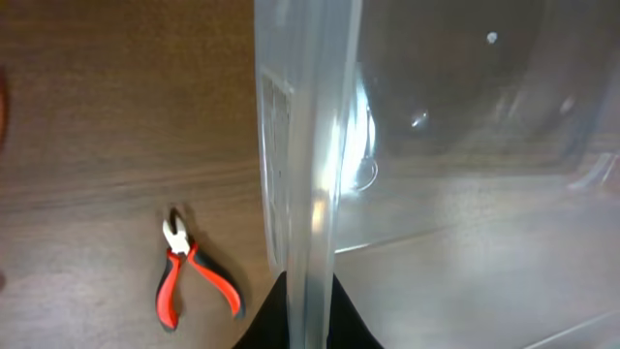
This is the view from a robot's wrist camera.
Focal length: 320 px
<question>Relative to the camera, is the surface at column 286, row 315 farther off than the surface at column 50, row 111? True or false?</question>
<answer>False</answer>
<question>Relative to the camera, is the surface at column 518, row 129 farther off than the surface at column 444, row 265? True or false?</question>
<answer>False</answer>
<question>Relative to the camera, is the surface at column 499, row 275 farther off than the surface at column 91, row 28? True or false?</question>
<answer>True</answer>
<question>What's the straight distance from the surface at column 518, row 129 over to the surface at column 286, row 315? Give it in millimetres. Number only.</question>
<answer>259</answer>
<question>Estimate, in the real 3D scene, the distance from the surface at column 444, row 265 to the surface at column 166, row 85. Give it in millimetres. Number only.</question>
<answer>279</answer>
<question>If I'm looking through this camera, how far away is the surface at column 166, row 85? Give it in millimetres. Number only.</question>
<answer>203</answer>
